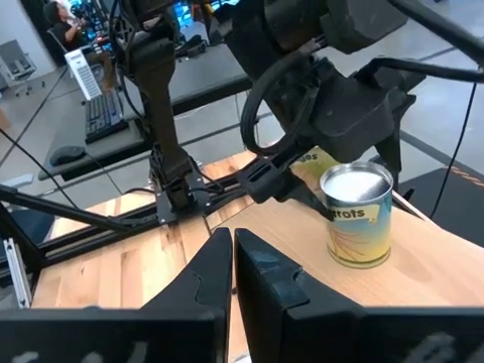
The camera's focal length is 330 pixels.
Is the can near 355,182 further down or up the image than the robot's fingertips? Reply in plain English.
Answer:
The can near 355,182 is further up in the image.
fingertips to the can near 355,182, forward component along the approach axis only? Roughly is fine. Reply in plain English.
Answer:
Something like 222 mm.
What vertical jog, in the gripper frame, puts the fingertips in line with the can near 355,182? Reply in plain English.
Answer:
It's 62 mm down in the gripper's frame.
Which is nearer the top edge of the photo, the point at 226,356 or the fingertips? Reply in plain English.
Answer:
The fingertips are closer to the top edge than the point at 226,356.
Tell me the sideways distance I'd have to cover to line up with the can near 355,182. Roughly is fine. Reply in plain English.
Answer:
Around 148 mm right.
